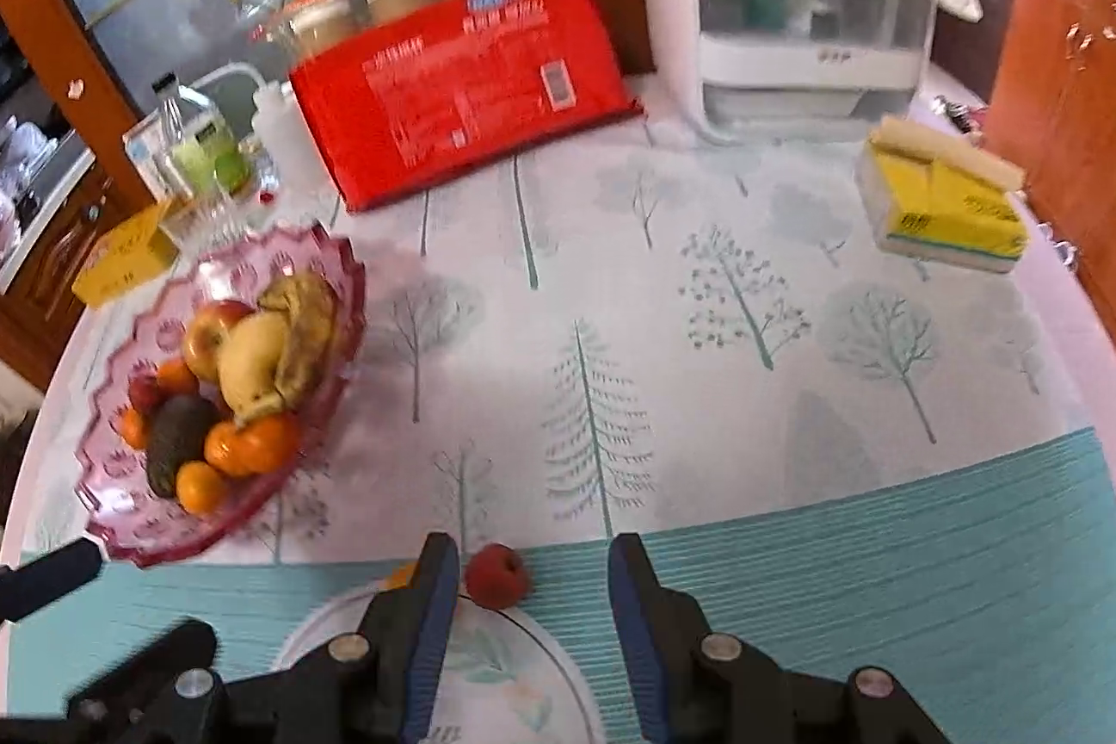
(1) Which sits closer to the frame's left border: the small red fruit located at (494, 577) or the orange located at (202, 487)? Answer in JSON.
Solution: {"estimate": "the orange"}
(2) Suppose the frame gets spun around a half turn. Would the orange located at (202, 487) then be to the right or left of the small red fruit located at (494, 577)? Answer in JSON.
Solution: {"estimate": "right"}
